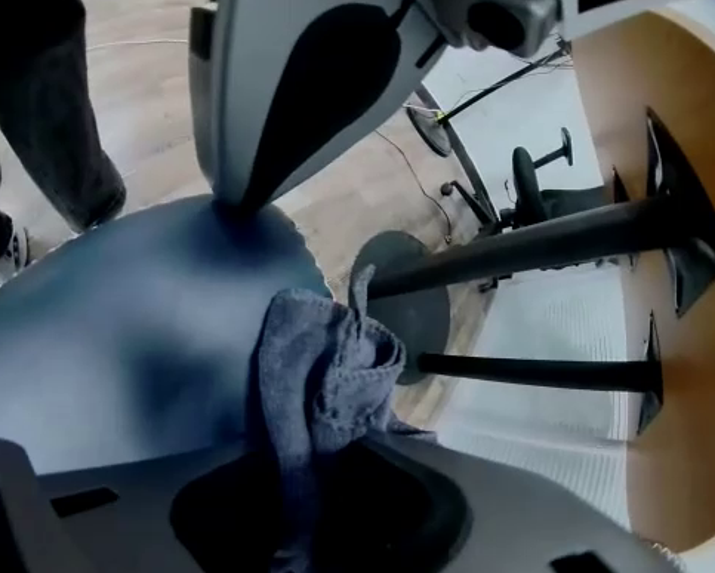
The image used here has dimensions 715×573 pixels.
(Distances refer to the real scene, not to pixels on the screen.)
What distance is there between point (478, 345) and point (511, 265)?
881mm

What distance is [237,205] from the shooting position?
88mm

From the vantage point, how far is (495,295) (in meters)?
1.36

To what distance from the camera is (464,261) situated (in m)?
0.42

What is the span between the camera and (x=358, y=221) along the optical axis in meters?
0.73

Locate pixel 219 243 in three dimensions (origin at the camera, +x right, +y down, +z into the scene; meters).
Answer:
(-0.060, -0.020, 0.088)

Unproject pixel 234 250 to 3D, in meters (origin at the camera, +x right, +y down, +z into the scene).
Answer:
(-0.062, -0.019, 0.105)

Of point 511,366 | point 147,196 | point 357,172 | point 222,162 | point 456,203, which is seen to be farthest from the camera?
point 456,203

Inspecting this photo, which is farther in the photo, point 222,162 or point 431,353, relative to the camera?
point 431,353

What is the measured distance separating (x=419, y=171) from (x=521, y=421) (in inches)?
46.04

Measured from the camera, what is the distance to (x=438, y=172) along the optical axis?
1182 mm

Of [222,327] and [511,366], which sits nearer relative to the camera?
[222,327]

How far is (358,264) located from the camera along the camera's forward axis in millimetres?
695

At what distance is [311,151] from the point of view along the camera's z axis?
0.09 m

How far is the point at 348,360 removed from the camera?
9.7cm

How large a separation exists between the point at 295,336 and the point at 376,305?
0.62m

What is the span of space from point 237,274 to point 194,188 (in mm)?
512

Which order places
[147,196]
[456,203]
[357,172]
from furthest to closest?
[456,203], [357,172], [147,196]

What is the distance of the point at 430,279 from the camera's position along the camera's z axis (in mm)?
486

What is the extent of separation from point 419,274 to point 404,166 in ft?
2.32

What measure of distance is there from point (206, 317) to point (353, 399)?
0.255 feet

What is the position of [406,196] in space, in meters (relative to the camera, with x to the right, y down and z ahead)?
(0.210, -0.384, 0.930)

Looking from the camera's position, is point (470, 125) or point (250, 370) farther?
point (470, 125)
